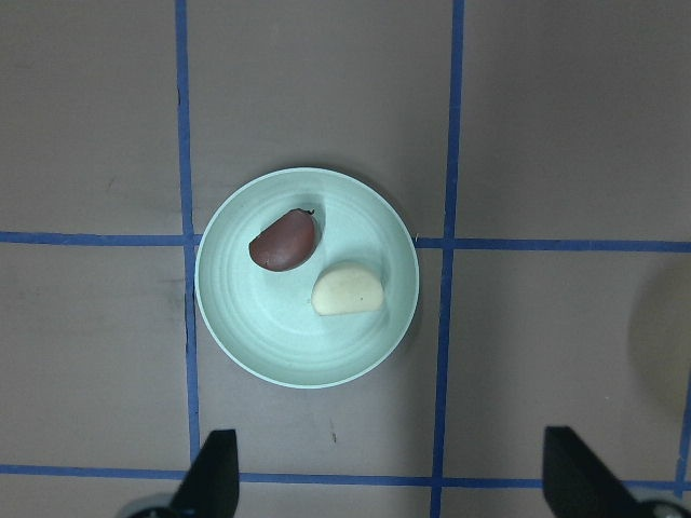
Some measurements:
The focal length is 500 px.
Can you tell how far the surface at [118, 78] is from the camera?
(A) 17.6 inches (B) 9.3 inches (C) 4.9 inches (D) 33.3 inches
A
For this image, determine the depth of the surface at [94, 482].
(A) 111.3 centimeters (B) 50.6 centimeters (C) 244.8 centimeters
B
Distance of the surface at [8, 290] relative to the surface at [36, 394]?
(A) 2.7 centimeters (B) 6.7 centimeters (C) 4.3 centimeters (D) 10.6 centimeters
D
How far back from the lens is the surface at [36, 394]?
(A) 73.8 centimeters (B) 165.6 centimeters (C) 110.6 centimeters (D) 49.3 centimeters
D
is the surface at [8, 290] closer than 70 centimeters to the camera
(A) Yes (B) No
A
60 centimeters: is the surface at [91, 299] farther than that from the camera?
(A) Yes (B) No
B
